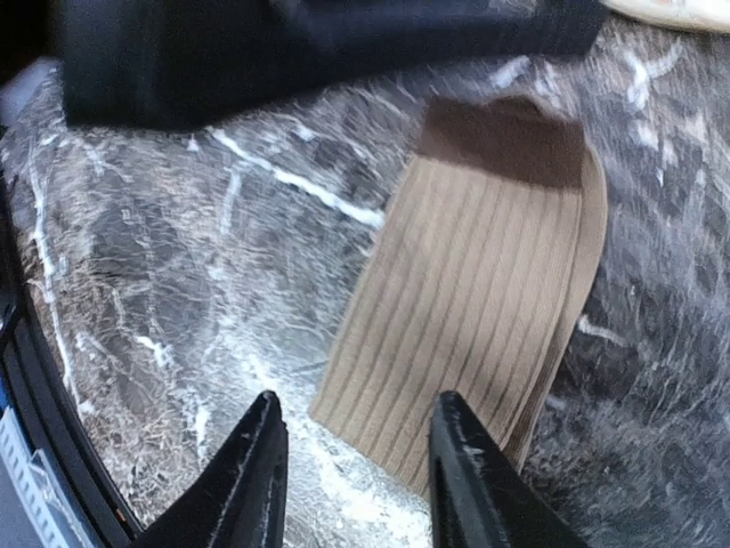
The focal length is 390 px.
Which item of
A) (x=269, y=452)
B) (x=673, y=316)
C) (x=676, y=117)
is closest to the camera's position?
(x=269, y=452)

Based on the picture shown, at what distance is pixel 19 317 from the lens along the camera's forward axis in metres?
0.249

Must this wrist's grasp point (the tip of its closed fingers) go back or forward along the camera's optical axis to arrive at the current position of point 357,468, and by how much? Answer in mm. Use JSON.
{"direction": "forward", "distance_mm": 56}

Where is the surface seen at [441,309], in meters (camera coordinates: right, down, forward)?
(0.036, 0.015, 0.160)

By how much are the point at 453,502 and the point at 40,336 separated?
0.309 meters

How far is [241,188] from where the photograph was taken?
21.5 cm

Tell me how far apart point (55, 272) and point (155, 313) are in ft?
0.440

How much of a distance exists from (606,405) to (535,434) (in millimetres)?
33

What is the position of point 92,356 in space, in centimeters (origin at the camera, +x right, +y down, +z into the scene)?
(-16.9, 5.4, 20.8)

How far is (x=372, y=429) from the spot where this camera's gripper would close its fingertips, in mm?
62

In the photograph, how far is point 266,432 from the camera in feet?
0.261

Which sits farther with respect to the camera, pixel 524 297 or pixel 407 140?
pixel 407 140

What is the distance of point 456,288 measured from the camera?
161 mm

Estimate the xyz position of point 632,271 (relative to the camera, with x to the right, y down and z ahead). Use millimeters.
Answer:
(124, -1, 144)

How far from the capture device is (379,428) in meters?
0.153

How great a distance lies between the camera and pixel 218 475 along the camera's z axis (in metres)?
0.061

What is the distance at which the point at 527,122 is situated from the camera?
175mm

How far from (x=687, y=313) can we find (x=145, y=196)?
320 millimetres

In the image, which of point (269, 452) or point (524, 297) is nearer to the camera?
point (269, 452)

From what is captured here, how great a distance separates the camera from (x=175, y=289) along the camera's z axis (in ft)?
0.673

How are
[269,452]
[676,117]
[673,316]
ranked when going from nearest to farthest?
[269,452] < [673,316] < [676,117]

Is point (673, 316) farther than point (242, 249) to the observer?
No

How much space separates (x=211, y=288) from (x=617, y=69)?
10.65 inches

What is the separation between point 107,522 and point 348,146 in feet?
0.867

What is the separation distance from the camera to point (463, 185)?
17.6cm

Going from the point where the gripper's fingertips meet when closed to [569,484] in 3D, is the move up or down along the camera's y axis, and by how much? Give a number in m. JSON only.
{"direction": "down", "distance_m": 0.033}

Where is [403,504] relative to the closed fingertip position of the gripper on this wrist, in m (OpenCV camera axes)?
(0.019, 0.042, 0.046)
